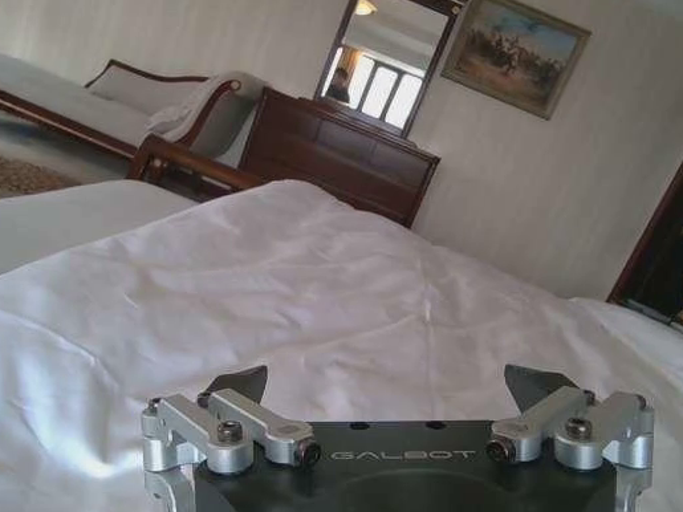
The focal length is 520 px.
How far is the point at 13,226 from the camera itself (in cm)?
107.1

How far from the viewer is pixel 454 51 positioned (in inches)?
134.80

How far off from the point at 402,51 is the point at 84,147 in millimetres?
2222

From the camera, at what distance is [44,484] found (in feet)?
1.08

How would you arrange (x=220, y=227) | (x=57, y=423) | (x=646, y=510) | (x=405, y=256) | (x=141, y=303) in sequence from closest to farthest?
(x=57, y=423)
(x=141, y=303)
(x=646, y=510)
(x=220, y=227)
(x=405, y=256)

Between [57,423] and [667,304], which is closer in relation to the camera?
[57,423]

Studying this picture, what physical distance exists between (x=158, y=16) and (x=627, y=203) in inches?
135.48

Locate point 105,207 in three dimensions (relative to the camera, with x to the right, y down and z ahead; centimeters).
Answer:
(-61.4, -12.7, 137.9)

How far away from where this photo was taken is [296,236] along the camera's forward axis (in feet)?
3.64

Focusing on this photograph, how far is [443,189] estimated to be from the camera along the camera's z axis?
3.62 m

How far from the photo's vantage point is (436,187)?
3627mm

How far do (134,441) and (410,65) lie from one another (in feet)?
11.26

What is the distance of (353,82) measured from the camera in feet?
11.54

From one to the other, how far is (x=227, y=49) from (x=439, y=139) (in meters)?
1.56

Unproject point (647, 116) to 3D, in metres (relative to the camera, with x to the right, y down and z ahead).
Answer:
(2.045, -0.936, 3.404)

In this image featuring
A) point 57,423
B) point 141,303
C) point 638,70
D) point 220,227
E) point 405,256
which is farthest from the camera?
point 638,70

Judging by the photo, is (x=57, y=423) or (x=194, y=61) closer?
(x=57, y=423)

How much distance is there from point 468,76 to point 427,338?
3.04 m

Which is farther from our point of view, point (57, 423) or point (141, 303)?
point (141, 303)

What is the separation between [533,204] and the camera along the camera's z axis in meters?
3.59

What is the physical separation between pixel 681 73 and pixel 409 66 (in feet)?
5.84

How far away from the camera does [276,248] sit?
3.193 feet

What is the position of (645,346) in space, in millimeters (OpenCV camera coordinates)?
(830, 248, 1395)
